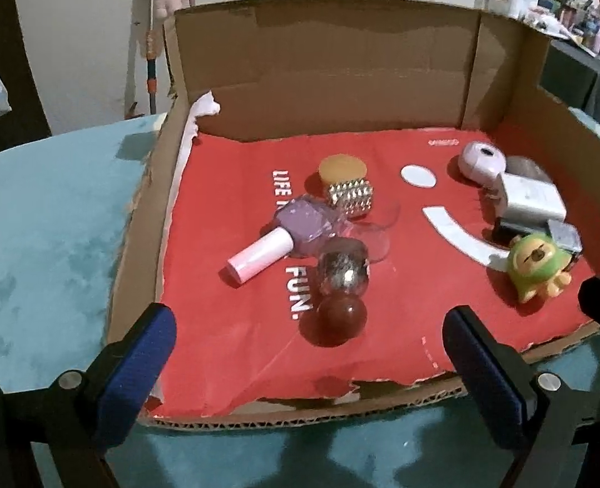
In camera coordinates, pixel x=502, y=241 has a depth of 22.7 cm.
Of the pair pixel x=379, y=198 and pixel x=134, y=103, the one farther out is pixel x=134, y=103.
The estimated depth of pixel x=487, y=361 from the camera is 7.8 cm.
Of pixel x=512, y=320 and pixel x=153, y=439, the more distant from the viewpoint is pixel x=512, y=320.
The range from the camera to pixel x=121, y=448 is 14.0 cm.
